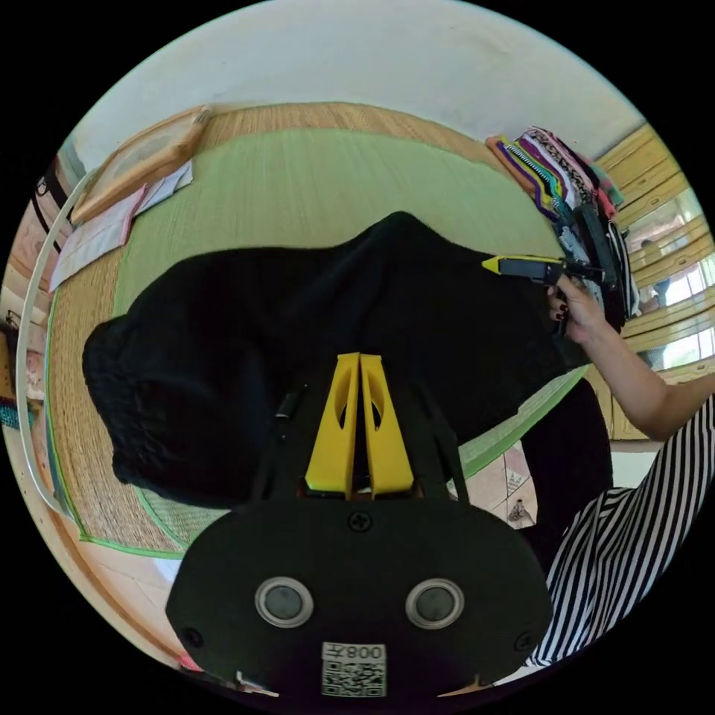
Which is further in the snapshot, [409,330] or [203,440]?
[409,330]

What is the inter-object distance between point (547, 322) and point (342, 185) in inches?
20.38

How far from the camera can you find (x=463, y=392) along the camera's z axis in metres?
0.27

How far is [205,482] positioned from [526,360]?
535 millimetres

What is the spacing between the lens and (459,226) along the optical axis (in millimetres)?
355

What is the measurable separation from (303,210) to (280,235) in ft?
0.21

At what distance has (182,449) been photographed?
0.18m

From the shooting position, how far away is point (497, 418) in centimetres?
28.4

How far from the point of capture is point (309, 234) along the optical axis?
271mm

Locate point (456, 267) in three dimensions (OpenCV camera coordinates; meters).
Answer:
(0.157, -0.159, 0.303)

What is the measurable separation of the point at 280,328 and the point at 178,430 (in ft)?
0.57

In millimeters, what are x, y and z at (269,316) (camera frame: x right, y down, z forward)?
(-106, -56, 226)

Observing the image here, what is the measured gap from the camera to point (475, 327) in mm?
296

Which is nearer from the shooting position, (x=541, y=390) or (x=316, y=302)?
(x=316, y=302)

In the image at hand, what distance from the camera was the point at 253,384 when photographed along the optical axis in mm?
210

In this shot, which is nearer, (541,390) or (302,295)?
(302,295)

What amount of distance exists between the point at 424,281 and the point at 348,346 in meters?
0.15

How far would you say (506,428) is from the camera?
28.8cm

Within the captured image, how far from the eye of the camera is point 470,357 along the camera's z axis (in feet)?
0.93

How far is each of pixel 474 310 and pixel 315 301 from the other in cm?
24.4

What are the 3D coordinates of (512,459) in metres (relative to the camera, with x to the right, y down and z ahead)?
(0.932, 0.588, 1.019)
